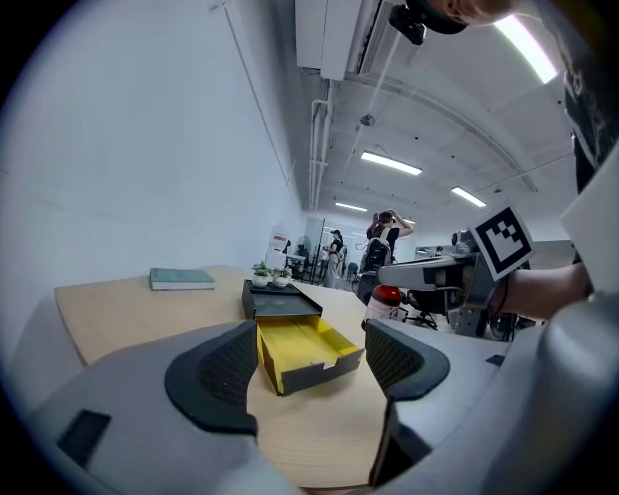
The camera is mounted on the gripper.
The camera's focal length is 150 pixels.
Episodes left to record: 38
[request] Which object, the spot at (304, 349) or point (312, 221), has more distance to the camera?
[reply] Point (312, 221).
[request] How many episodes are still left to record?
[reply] 38 episodes
[request] Give the 3D distance separating the spot at (304, 349) and point (286, 352). A rough figure will do. Write numbers in words.
[reply] Five centimetres.
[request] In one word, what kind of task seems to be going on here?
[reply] Manipulation
[request] dist point (177, 294) to point (312, 221)? A rough figure will do. Write numbers in words.
[reply] Five hundred eight centimetres.
[request] the depth at point (430, 125)? A rough figure will do. Write numbers in words.
[reply] One hundred ninety-three centimetres.
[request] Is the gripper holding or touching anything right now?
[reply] No, the gripper does not appear to be holding anything.
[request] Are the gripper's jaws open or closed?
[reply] They are open.
